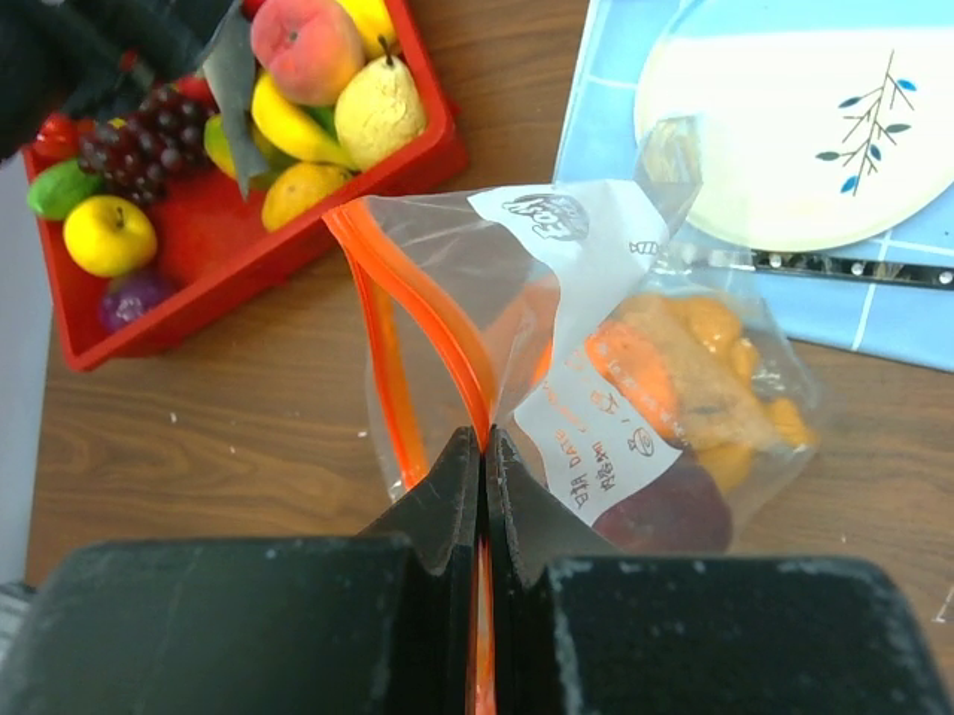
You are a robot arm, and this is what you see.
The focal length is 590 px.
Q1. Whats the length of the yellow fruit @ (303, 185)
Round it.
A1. Best guess, 7 cm.

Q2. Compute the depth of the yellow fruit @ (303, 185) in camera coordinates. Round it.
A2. Looks like 46 cm.

